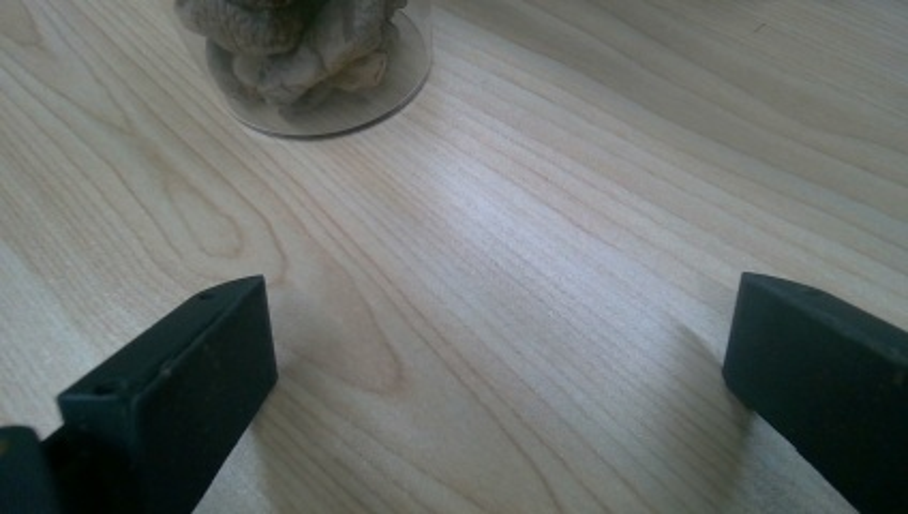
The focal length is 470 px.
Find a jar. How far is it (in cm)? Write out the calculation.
Location: (315, 65)
Edges: (204, 68), (427, 68)
Apparent size = 427 − 204 = 223 px
True size ≈ 5.2 cm
Distance = focal length × true size / apparent size = 470 × 5.2 / 223 = 11.0 cm
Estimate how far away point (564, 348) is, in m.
0.09
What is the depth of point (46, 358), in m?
0.09
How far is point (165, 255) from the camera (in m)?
0.10
